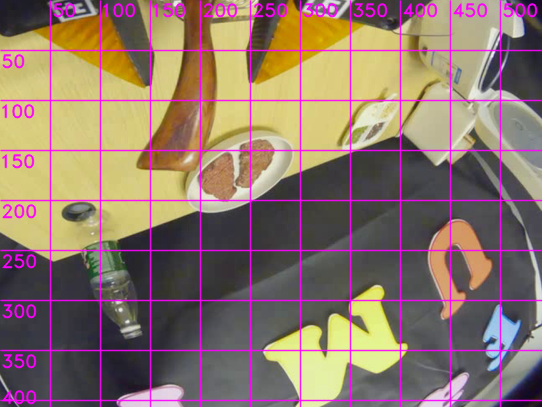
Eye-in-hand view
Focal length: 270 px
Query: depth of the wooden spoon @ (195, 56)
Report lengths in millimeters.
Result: 94mm
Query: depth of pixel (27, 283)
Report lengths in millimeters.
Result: 441mm
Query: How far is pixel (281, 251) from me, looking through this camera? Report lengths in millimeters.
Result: 612mm
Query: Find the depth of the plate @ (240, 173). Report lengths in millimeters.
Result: 439mm
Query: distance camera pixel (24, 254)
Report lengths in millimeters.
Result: 474mm
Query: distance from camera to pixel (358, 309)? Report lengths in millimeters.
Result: 597mm
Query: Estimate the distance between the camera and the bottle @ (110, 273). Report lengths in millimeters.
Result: 294mm
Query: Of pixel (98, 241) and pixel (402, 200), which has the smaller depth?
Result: Pixel (98, 241)
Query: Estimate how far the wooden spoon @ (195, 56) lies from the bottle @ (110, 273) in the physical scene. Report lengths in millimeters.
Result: 320mm
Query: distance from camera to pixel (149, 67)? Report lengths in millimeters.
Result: 117mm
